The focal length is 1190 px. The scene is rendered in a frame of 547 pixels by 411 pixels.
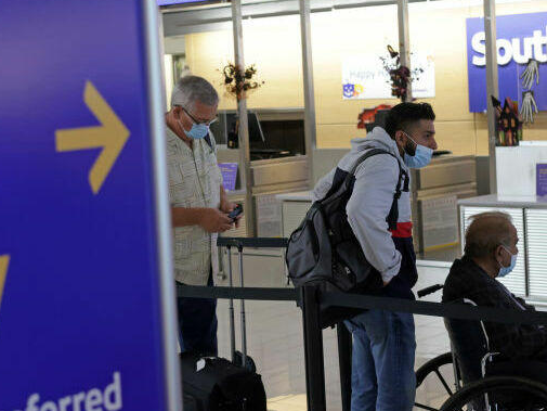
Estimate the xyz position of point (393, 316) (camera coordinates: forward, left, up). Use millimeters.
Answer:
(4251, -428, -394)

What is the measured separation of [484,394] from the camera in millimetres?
4211

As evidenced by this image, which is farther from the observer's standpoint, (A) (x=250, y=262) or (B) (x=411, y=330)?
(A) (x=250, y=262)

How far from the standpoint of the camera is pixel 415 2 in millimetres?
13121

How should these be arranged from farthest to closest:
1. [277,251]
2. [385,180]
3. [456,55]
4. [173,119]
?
[456,55] → [277,251] → [173,119] → [385,180]

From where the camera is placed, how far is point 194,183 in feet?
16.6

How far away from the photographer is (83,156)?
1.28m

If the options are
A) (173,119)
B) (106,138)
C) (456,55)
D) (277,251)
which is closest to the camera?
(106,138)

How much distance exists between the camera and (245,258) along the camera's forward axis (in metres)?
11.6

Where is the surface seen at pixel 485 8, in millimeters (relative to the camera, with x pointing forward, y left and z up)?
(10853, -1907, 1773)

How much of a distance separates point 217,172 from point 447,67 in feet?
29.8

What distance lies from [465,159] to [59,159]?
36.4 feet

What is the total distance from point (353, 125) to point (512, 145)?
4397 millimetres

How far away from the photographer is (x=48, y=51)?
1235 mm

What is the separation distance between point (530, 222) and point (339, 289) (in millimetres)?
5171

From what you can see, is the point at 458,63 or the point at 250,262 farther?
the point at 458,63

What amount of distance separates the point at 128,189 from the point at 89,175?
6 cm

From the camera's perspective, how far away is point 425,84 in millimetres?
14038

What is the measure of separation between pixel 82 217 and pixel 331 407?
16.4 feet

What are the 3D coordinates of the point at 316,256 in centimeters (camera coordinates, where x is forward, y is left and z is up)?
(430, -16, -18)

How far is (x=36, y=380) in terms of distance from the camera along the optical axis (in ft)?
4.11

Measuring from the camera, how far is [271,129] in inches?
534

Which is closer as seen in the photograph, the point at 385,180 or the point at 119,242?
the point at 119,242
